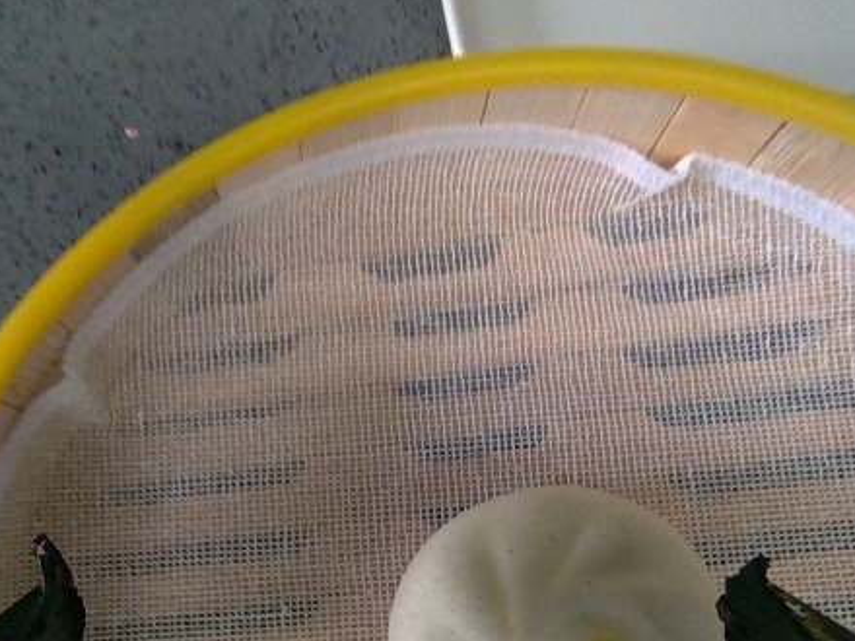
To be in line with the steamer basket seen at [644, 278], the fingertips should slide 0.056m right.
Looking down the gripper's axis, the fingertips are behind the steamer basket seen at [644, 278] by 0.075m.
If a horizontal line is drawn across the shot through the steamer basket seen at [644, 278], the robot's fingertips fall below it.
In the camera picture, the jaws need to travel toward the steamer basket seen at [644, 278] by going up.
